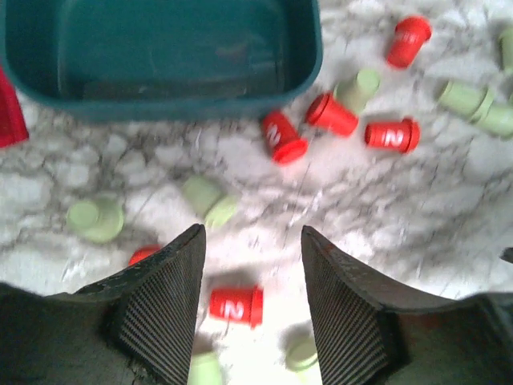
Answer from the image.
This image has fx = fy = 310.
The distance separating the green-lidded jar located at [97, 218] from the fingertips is 14.5 centimeters.
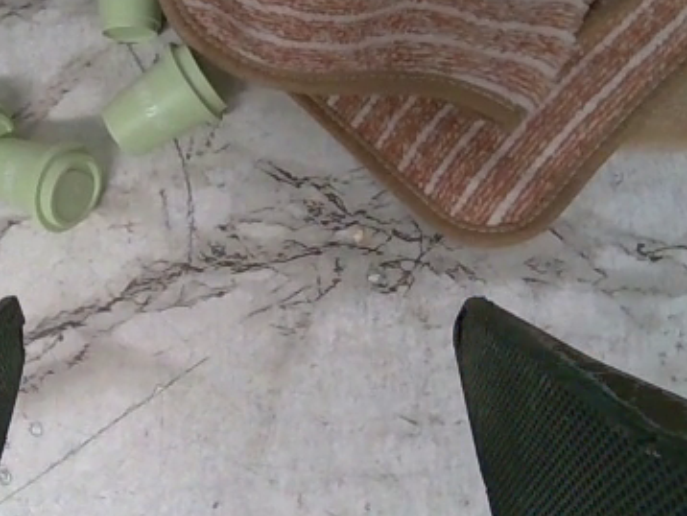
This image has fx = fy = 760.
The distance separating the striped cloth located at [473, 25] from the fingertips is 16.3 centimeters.
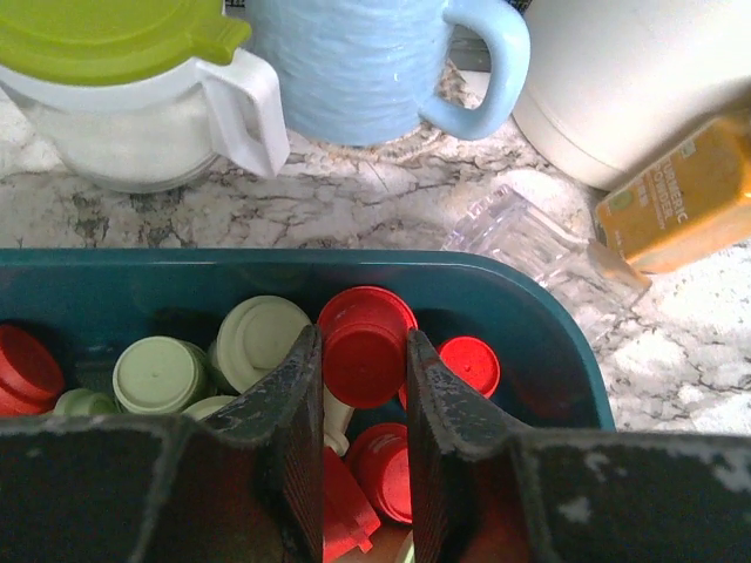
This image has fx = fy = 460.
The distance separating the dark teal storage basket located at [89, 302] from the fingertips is 8.7 centimeters.
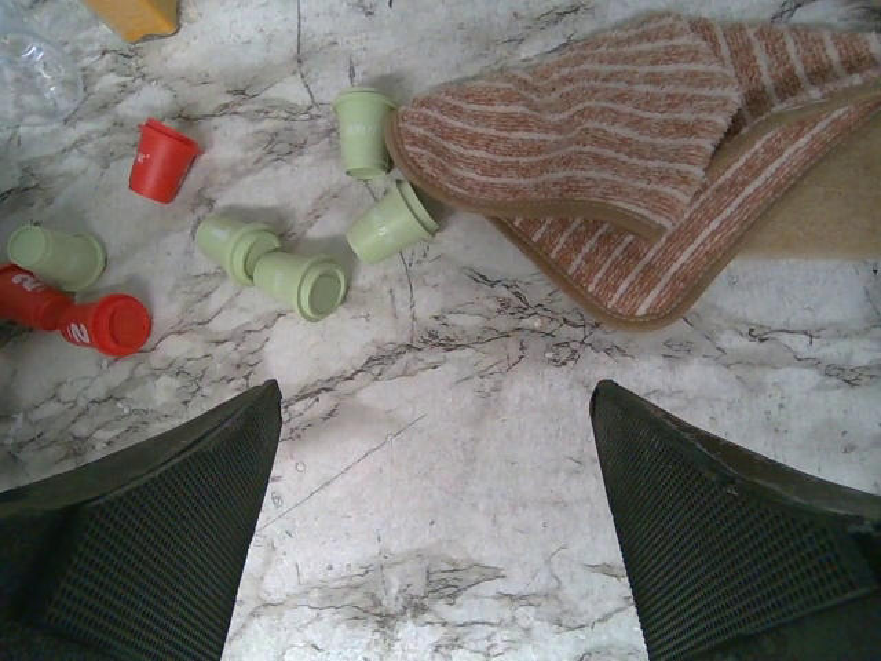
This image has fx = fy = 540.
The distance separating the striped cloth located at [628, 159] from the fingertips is 16.2 centimeters.
